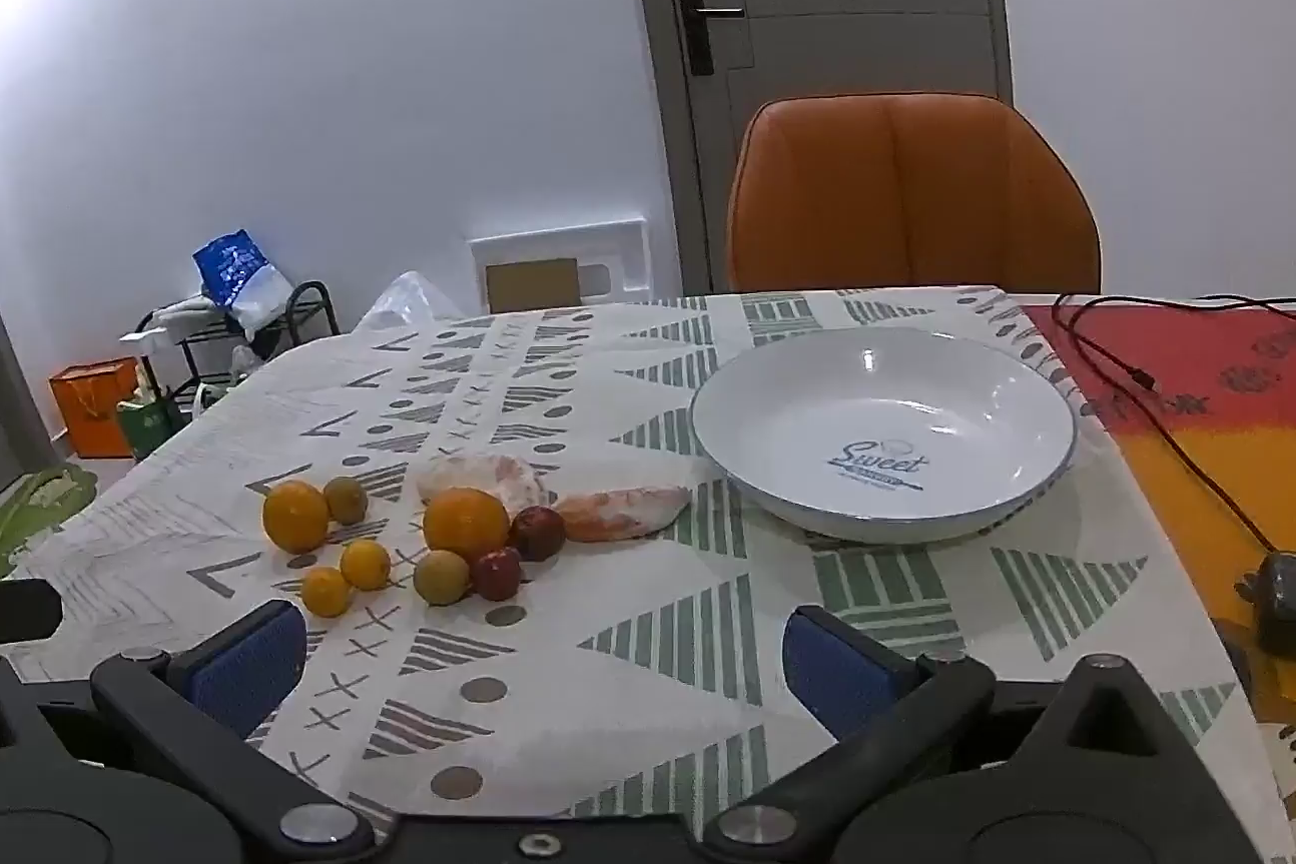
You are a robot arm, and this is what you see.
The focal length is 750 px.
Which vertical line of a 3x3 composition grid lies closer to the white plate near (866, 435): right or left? right
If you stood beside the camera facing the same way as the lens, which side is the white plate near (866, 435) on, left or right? right
